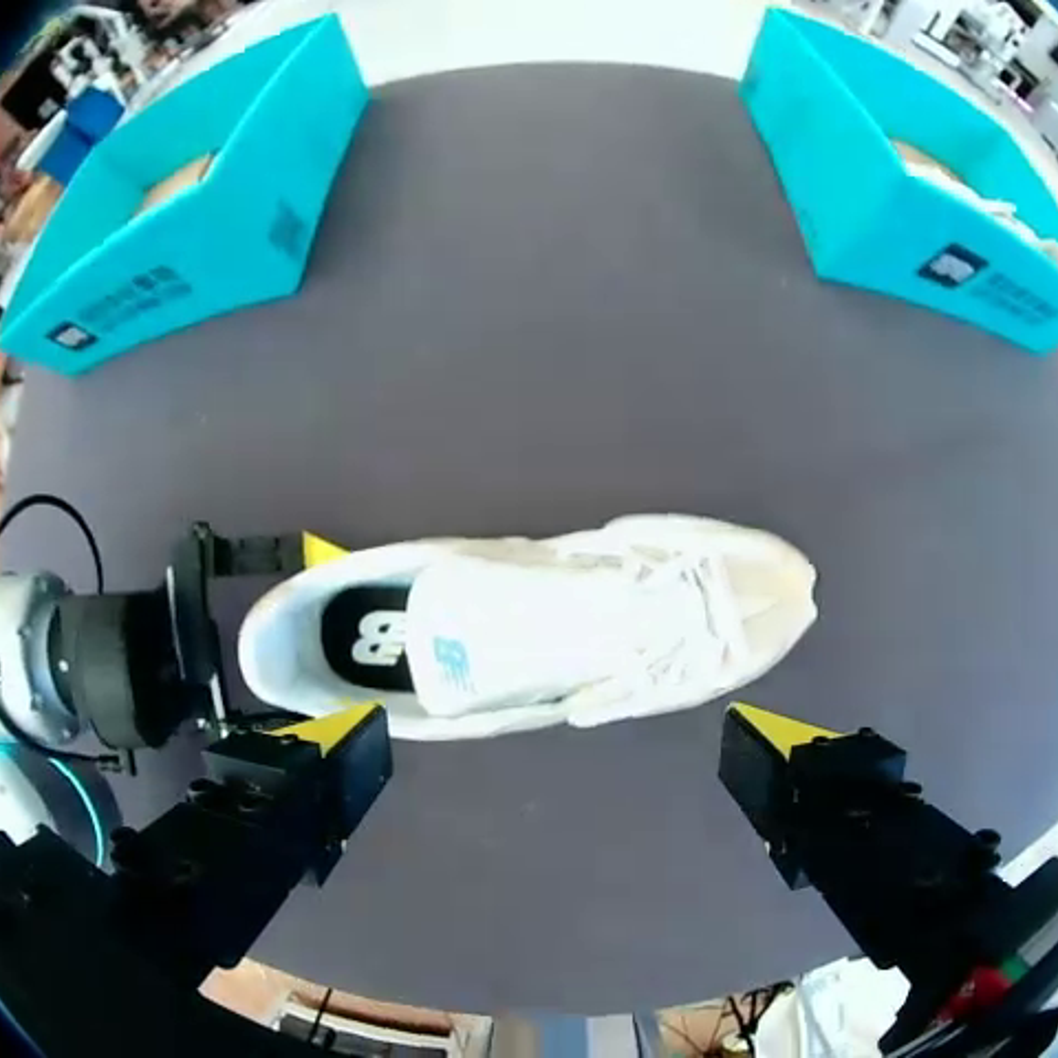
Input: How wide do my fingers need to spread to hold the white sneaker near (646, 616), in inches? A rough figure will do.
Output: 3 inches
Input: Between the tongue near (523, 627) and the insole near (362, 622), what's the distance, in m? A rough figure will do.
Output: 0.10 meters
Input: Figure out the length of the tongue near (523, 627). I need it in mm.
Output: 93 millimeters
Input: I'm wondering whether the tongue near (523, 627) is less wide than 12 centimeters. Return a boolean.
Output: True
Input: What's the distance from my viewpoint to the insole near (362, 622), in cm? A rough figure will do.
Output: 23 centimeters
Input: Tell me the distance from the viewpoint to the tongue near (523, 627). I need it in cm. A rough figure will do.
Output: 18 centimeters
